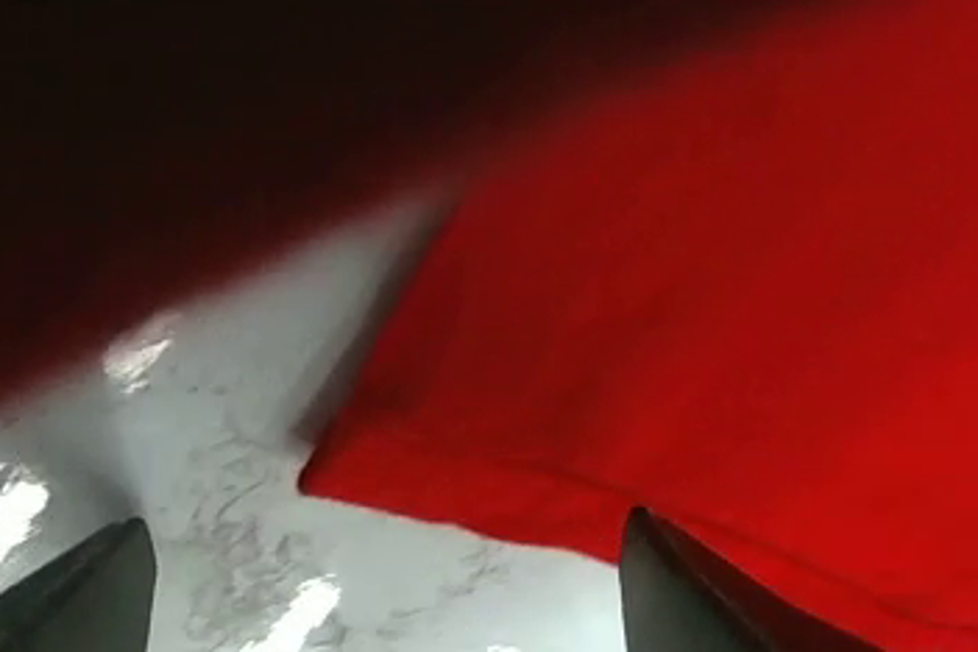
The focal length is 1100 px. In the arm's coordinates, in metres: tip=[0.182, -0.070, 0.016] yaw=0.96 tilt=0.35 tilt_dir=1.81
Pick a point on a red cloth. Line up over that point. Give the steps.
Red cloth: at (887, 293)
Spot straight below the gripper: (367, 511)
Error right in the picture ≈ 0.076 m
Error up in the picture ≈ 0.025 m
Picture right, in the arm's axes = (cos(yaw), sin(yaw)) = (cos(0.96), sin(0.96)) = (0.574, 0.819)
Picture up, in the arm's axes = (-sin(yaw), cos(yaw)) = (-0.819, 0.574)
Move = error right * picture right + error up * picture up = 0.076 * (0.574, 0.819) + 0.025 * (-0.819, 0.574) = (0.023, 0.077) m
Target = tip + move = (0.182, -0.070) + (0.023, 0.077) = (0.205, 0.007) m
Length of the move = sqrt(0.023^2 + 0.077^2) = 0.080 m
Lined up before moving (within 0.02 m)? 0.080 >= 0.02, so no
